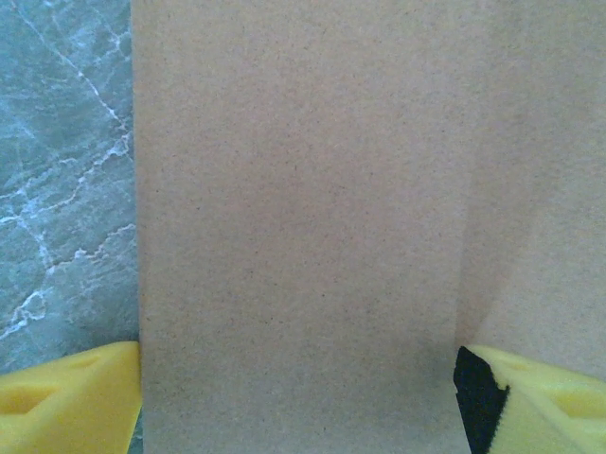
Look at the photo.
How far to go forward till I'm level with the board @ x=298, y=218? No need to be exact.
about 2 cm
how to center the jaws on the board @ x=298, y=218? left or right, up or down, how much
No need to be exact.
left 0 cm / up 3 cm
